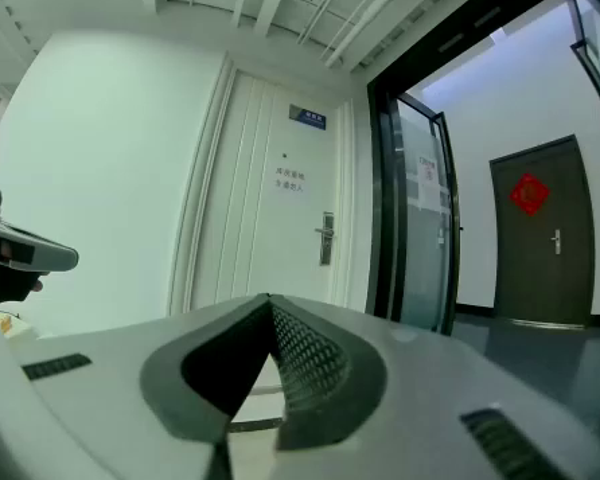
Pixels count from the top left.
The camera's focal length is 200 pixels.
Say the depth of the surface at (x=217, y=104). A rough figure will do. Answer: 97 centimeters
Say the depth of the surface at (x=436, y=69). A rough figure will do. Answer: 113 centimeters
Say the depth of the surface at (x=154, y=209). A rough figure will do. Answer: 86 centimeters
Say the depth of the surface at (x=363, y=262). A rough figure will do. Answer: 142 centimeters
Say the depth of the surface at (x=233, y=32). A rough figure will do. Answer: 99 centimeters
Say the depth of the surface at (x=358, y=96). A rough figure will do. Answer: 148 centimeters
